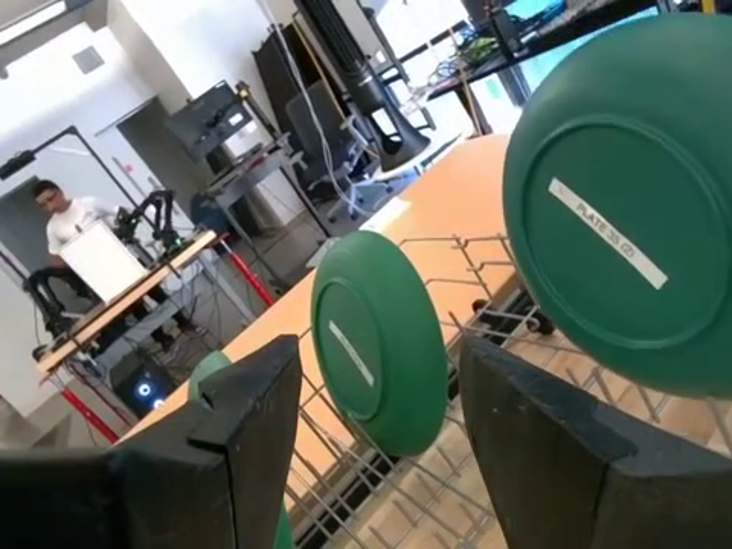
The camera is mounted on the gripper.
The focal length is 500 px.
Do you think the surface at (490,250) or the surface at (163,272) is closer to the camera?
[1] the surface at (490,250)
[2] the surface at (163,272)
1
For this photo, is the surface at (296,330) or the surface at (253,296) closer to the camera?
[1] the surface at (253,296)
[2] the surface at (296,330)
2
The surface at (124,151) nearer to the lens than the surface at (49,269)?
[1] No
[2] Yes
1
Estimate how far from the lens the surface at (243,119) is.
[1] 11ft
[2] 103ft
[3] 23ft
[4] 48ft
1
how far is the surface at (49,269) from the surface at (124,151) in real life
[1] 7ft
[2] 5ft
1
